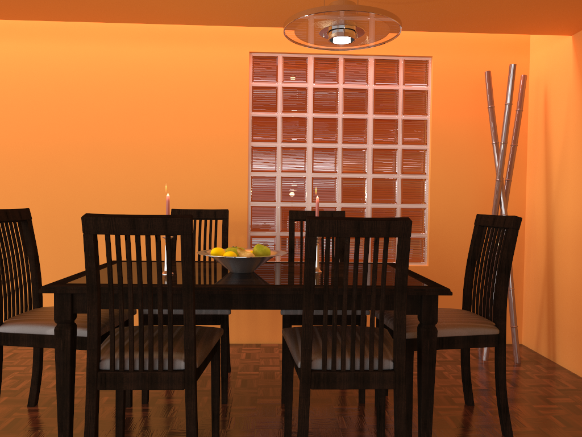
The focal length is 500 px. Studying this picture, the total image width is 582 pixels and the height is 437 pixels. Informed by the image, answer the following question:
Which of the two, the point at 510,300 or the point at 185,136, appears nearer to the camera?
the point at 510,300

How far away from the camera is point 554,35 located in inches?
108

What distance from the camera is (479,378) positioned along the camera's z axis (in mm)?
2438

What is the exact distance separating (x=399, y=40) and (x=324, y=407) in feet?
6.89

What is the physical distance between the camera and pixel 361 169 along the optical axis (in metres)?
3.01

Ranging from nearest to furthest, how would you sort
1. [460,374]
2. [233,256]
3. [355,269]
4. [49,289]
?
[355,269] → [49,289] → [233,256] → [460,374]

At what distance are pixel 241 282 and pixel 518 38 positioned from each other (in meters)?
2.41

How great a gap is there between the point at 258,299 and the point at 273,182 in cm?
148

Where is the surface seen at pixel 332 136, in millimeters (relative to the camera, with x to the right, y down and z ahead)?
(248, -485, 2996)

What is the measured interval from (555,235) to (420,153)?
2.83 ft

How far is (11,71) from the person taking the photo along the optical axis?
114 inches

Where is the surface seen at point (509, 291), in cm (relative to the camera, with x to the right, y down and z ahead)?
(118, 39, 271)

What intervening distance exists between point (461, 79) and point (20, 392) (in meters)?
2.82

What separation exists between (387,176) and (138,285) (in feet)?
6.54

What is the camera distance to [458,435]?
183 cm

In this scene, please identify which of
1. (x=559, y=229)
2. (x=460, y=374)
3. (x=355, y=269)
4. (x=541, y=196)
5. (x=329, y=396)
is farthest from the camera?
(x=541, y=196)

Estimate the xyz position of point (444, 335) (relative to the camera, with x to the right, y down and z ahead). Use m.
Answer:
(0.54, 0.41, 1.76)

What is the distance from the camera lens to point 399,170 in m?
3.02

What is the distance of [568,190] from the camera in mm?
2605

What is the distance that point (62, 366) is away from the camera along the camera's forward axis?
1555 millimetres

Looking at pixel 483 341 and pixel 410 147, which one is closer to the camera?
pixel 483 341

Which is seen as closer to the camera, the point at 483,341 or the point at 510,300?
the point at 483,341

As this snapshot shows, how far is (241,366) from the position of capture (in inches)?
101
